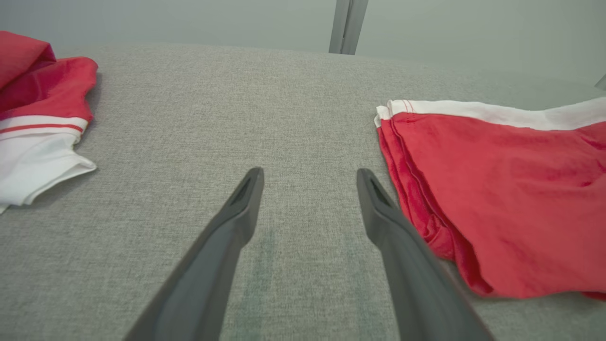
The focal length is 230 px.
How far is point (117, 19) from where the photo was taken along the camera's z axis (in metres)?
0.504

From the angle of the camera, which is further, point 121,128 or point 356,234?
point 121,128

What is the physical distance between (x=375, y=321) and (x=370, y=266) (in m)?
0.027

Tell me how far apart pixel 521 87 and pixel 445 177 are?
291 millimetres

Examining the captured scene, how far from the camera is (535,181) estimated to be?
170 millimetres

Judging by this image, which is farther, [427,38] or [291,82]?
[427,38]

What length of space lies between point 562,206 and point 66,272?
31.4cm

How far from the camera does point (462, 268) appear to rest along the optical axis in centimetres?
13.0

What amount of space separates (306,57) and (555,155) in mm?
283

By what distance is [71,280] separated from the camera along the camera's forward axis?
109 mm

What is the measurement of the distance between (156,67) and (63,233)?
7.80 inches

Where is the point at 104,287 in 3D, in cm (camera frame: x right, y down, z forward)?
(-9.9, 6.1, 10.9)

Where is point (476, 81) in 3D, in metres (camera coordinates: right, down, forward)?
(0.239, -0.114, 0.313)

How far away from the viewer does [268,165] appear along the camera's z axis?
6.58 inches

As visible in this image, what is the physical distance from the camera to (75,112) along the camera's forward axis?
0.167 meters

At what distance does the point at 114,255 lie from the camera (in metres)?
0.119

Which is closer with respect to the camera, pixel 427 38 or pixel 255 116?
pixel 255 116

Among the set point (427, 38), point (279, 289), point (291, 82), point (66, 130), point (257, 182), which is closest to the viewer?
point (257, 182)

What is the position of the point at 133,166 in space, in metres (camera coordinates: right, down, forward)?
(-0.117, 0.002, 0.156)

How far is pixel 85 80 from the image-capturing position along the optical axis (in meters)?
0.194

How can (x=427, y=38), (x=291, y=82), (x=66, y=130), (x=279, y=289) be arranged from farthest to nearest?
(x=427, y=38)
(x=291, y=82)
(x=66, y=130)
(x=279, y=289)

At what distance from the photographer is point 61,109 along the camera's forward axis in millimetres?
164
